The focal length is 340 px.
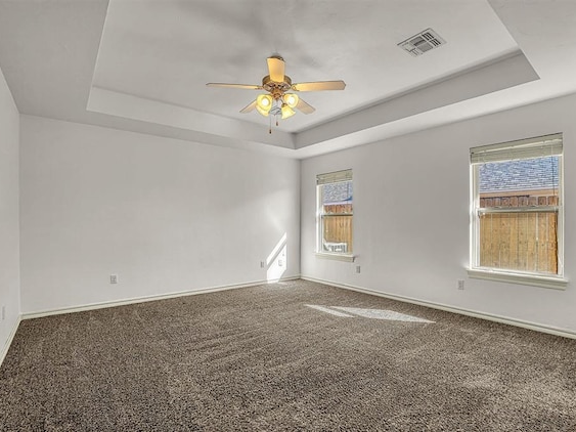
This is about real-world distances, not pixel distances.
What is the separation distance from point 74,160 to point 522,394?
5.12 meters

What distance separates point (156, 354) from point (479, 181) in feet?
13.1

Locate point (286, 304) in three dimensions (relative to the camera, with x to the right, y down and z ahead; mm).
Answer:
(-11, 1207, 4599)

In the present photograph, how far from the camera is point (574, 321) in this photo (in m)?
3.22

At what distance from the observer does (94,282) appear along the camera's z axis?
14.6ft

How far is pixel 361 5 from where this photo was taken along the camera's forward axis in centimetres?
238

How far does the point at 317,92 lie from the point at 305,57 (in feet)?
3.06

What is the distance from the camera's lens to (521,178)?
3.69 metres

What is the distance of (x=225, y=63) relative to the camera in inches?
130

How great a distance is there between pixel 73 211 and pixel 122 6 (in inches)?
111

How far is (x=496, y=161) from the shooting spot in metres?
3.85

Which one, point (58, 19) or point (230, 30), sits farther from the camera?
point (230, 30)

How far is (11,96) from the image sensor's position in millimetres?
3421

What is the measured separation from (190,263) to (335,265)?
243 cm

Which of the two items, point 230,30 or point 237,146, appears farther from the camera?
point 237,146

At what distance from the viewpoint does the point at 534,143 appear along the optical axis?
3535 mm

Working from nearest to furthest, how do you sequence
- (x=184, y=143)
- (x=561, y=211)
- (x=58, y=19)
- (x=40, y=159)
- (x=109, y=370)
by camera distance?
(x=58, y=19)
(x=109, y=370)
(x=561, y=211)
(x=40, y=159)
(x=184, y=143)

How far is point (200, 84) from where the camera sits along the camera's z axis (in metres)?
3.82

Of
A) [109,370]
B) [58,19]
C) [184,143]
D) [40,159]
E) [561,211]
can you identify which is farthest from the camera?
[184,143]

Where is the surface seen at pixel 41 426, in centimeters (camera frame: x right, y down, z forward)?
(-137, 117, 190)

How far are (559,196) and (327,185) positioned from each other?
3.47 metres

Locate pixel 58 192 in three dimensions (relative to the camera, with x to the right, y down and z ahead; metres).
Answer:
(-2.82, -0.28, 4.22)

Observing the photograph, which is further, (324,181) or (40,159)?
(324,181)
